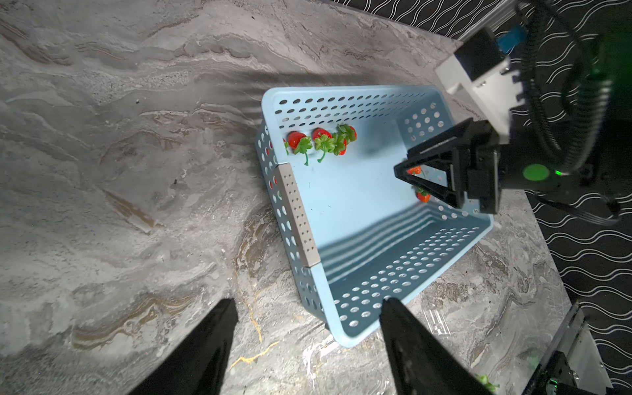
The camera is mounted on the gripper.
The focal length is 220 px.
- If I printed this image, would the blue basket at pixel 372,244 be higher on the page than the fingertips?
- Yes.
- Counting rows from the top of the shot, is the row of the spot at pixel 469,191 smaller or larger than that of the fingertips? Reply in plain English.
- The row number is smaller for the spot at pixel 469,191.
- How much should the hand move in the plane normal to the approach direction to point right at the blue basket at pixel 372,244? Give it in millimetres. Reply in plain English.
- To line the gripper up with the blue basket at pixel 372,244 in its own frame, it should move 85mm to the right and 119mm down.
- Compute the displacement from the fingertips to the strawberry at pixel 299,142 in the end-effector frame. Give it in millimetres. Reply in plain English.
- To get to the strawberry at pixel 299,142: 15mm to the left, 11mm up and 209mm forward.
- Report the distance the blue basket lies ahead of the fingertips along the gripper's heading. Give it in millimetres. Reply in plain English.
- 181mm forward.
